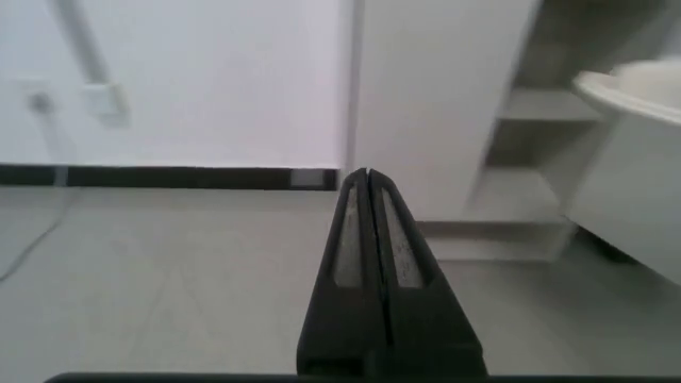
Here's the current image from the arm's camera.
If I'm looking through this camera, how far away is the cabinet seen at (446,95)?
0.574m
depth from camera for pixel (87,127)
0.888m
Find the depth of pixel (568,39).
0.747m
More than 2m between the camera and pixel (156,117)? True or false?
false
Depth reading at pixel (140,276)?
0.781m
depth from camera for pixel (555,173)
0.812m
